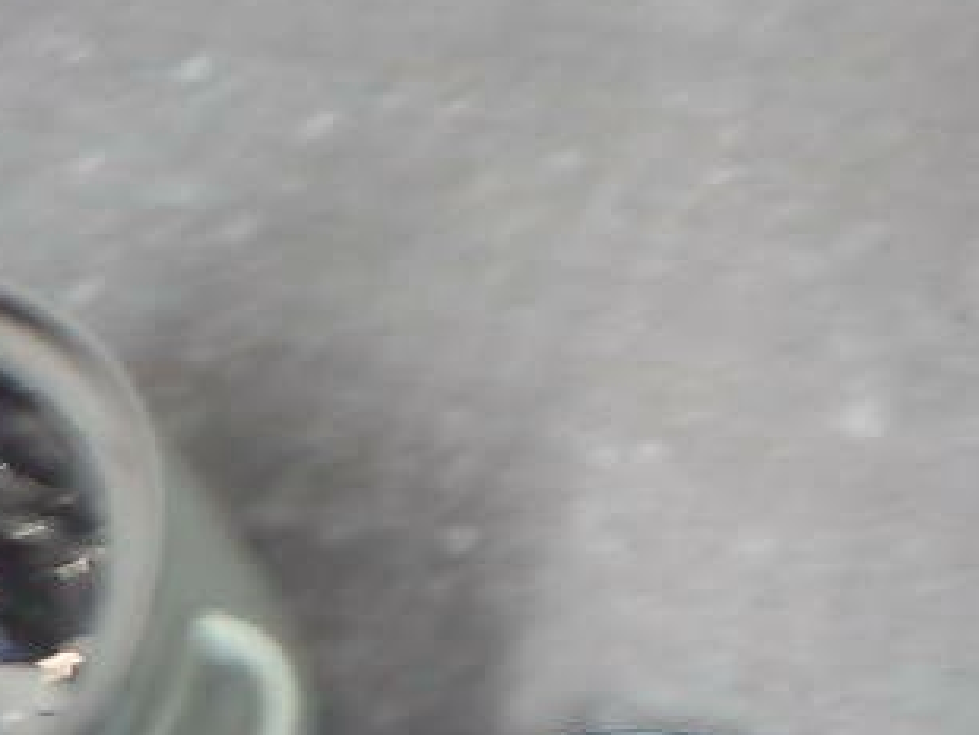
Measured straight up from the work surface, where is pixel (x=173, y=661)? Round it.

~12 cm.

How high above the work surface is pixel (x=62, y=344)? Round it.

~13 cm.

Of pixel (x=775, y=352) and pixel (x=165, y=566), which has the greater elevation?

Pixel (x=165, y=566).

